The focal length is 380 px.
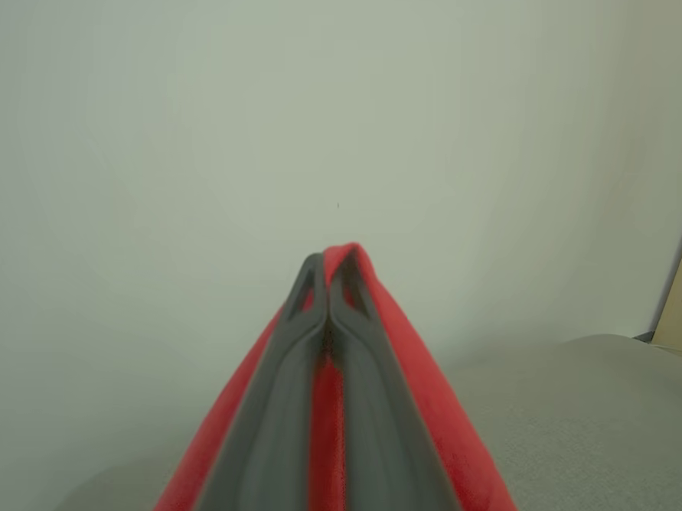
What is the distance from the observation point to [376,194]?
0.684 meters

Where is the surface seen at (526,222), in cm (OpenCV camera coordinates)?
(38.9, -6.7, 83.7)

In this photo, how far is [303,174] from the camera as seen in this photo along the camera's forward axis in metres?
0.623

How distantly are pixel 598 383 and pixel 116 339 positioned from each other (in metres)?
0.757

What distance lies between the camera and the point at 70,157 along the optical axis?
48.7cm

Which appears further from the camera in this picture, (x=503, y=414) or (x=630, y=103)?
(x=630, y=103)

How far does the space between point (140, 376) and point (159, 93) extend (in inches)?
17.81

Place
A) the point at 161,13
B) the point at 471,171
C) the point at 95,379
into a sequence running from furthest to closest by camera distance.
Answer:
the point at 471,171 → the point at 95,379 → the point at 161,13

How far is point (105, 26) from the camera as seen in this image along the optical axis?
0.459 m

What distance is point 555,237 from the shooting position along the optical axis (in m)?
0.884

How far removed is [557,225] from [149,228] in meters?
0.824

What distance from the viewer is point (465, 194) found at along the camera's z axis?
2.483 feet

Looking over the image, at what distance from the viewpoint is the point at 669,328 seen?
108.8cm

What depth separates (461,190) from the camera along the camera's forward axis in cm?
75.0

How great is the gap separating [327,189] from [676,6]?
2.642 feet

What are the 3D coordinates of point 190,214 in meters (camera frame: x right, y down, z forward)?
(-0.230, -0.063, 0.572)

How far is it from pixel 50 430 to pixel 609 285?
1.275m

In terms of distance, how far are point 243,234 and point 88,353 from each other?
0.317m

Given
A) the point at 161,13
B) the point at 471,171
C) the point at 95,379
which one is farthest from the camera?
the point at 471,171

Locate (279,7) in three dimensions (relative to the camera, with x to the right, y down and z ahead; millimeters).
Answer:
(-84, -338, 530)

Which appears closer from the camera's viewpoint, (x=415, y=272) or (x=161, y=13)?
(x=161, y=13)

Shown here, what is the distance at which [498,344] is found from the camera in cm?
92.8

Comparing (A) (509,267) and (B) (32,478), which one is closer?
(B) (32,478)
